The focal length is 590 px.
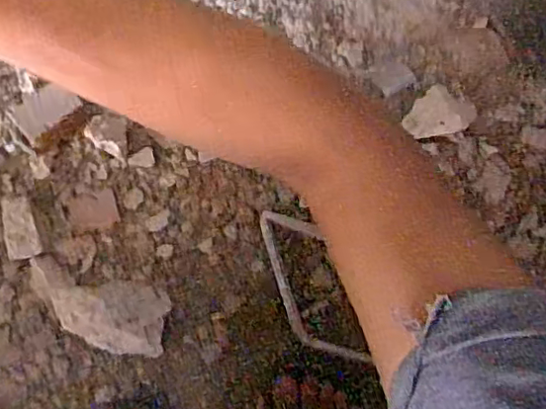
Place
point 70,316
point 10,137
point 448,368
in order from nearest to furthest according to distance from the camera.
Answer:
point 448,368 → point 70,316 → point 10,137

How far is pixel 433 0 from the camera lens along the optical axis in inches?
26.85

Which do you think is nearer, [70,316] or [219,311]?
[70,316]

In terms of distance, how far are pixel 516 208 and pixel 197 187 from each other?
1.208 feet

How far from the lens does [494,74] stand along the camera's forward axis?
66.3cm

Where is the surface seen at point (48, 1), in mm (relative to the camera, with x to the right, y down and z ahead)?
(-102, -93, 275)

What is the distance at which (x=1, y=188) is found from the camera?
67.0cm

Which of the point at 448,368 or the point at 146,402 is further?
the point at 146,402

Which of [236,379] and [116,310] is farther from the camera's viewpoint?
[236,379]

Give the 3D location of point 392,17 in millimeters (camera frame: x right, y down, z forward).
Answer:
(142, -223, 685)

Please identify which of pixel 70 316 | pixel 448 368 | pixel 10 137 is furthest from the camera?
pixel 10 137

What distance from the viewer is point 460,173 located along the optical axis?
669mm

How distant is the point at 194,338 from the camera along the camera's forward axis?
2.224 ft

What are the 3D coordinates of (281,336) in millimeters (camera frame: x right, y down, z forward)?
(10, 145, 666)

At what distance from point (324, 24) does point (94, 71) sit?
0.437 meters

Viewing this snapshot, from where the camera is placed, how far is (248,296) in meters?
0.674

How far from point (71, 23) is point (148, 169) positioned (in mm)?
397

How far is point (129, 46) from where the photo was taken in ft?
0.966

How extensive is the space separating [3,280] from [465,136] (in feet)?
1.736

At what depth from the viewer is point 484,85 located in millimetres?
665

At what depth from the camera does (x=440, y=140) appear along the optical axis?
66.5 cm

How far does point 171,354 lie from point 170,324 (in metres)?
0.032

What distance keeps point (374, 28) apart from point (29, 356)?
52.6 centimetres
